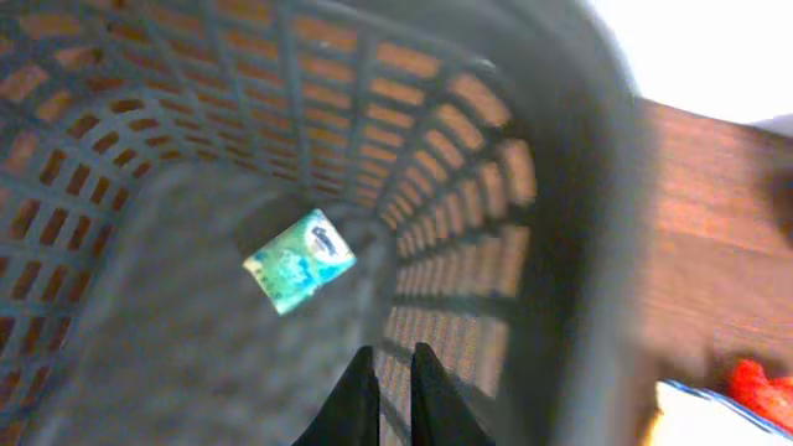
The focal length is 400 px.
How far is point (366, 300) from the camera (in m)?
0.331
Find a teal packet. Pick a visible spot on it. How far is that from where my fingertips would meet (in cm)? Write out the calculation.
Where the fingertips would meet: at (394, 366), depth ≈ 9.5 cm
Teal packet: at (300, 262), depth ≈ 31.1 cm
Forward = object depth - fingertip depth = 31.1 - 9.5 = 21.6 cm
Right of the fingertips ≈ -7.5 cm
Down from the fingertips ≈ -0.4 cm
Total distance = sqrt(forward^2 + right^2 + down^2) = sqrt(21.6^2 + (-7.5)^2 + (-0.4)^2) = 22.9 cm
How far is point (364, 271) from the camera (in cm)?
33.6
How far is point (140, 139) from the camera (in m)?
0.300
